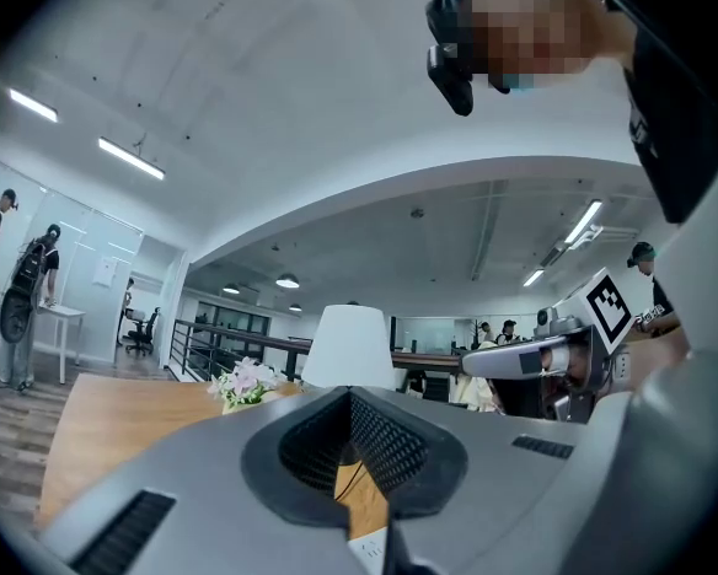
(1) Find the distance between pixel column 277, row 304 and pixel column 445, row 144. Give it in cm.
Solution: 596.2 cm
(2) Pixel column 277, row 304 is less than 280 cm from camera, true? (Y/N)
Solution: N
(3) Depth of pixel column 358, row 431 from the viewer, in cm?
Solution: 8.7 cm
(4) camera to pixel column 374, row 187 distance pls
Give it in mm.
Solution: 1308 mm
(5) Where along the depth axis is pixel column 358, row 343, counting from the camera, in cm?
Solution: 35.5 cm
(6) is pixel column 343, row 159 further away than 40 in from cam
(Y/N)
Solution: Y
